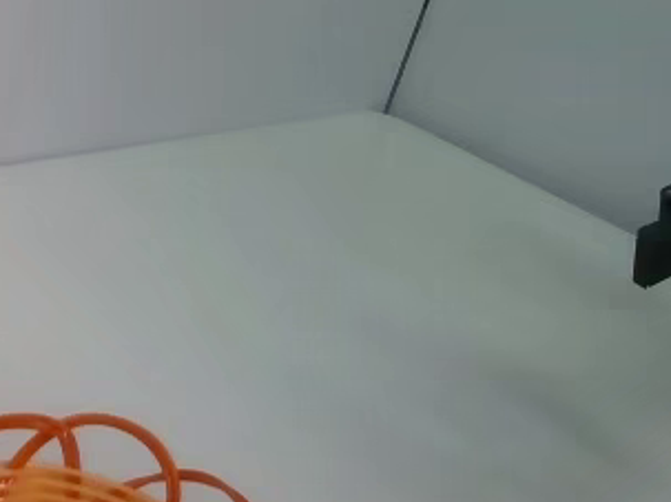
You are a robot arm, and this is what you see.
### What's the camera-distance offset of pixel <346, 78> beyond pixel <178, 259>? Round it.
26 cm

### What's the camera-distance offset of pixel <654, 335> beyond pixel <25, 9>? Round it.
11 cm

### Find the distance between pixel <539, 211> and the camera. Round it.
84 cm

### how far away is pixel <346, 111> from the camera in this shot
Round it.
88 cm

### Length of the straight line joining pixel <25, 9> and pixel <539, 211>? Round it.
37 cm

